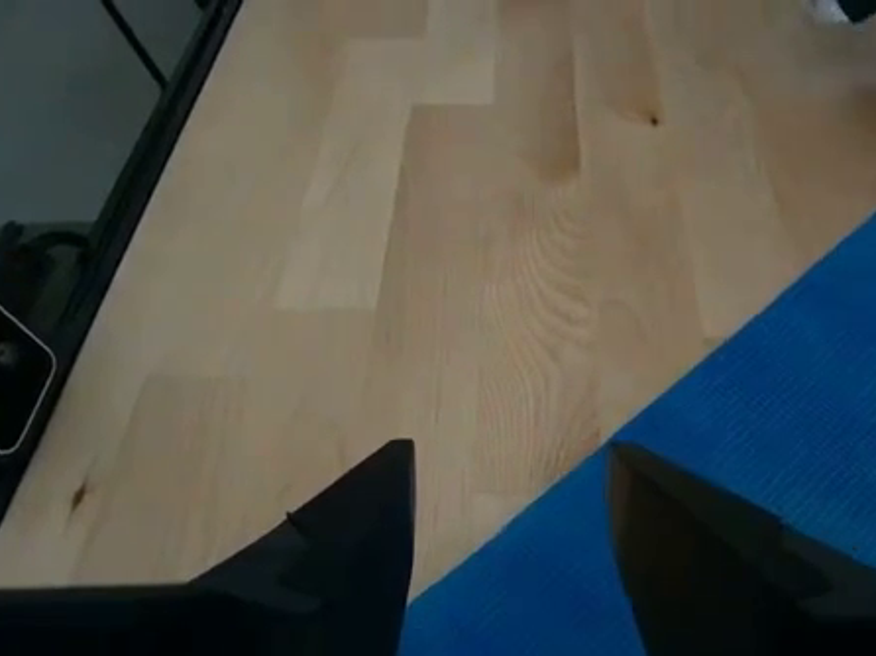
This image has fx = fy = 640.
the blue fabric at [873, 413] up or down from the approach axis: down
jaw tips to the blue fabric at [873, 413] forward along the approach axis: 10.8 cm
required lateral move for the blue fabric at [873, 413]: right
